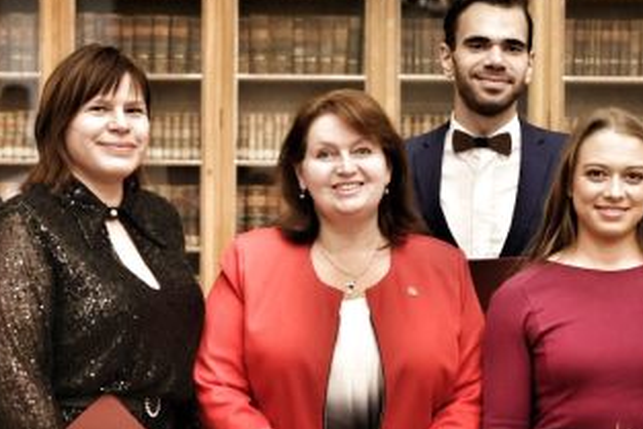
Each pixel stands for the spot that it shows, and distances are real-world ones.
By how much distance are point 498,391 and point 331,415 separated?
11.7 inches

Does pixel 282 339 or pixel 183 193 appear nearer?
pixel 282 339

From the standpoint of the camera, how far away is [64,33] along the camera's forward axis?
4780 mm

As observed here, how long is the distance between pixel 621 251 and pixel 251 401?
2.35 ft

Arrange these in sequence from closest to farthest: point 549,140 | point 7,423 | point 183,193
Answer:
point 7,423, point 549,140, point 183,193

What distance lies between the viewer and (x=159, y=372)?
2.41 metres

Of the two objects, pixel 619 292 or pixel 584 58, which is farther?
pixel 584 58

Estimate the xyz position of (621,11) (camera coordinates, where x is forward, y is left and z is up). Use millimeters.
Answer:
(4839, -1038, 704)

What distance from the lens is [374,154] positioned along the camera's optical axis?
2548mm

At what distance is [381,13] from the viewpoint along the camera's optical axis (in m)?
4.77

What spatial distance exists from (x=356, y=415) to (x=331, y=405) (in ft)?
0.16

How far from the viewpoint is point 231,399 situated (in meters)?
2.45

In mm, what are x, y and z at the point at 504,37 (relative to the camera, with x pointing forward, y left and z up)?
(3153, -412, 398)

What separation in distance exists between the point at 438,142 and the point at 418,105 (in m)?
1.60

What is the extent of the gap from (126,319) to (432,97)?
103 inches

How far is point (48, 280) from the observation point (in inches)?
91.3

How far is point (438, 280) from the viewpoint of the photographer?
8.46ft

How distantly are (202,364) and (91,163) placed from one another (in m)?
0.41

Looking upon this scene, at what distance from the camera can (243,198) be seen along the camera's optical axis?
478 centimetres

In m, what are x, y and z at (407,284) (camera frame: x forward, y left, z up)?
(2.54, -0.16, -0.13)

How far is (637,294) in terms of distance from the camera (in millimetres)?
2431

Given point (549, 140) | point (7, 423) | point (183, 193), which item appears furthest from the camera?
point (183, 193)

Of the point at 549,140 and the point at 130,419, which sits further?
the point at 549,140
